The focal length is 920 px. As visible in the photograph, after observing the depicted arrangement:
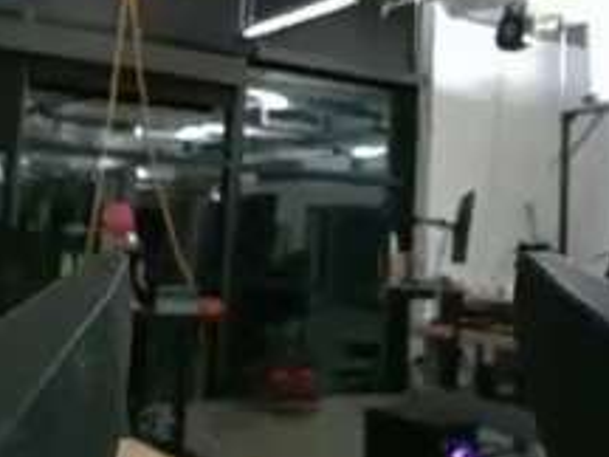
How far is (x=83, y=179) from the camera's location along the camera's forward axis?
456.8 cm

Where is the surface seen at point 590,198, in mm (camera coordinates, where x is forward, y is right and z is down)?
(4934, 1511, -168)

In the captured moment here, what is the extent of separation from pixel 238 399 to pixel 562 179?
210.0cm

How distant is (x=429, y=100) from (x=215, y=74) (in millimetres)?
1200

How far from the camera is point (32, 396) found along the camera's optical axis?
0.233ft

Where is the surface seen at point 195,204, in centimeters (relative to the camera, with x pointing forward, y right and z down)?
(480.7, -57.3, -13.5)

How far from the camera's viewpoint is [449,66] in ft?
16.796

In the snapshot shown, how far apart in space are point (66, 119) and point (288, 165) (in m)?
1.229

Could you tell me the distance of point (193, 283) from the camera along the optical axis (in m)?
4.769

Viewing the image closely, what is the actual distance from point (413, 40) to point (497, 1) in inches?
20.94

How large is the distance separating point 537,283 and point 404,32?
5.406 metres

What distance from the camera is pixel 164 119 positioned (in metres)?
4.767

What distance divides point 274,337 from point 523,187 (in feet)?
5.132

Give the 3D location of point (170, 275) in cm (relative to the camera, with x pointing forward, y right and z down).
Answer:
(472.6, -69.2, 22.9)

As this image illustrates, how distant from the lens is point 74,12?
4607 mm

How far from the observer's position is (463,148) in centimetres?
506.7

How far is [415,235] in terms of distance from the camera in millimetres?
5068

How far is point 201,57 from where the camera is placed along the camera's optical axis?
191.76 inches
